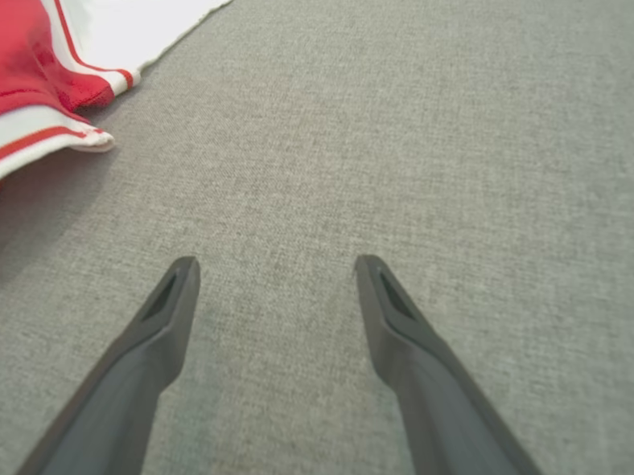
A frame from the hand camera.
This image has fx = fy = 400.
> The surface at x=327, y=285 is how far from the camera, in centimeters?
10.9 centimeters
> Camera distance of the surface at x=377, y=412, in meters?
0.092 meters
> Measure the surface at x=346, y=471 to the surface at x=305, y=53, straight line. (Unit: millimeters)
164 millimeters
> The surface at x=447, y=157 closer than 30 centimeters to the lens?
yes
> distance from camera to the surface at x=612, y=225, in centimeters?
11.7 centimeters
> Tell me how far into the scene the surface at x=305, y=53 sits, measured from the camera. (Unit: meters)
0.181 meters
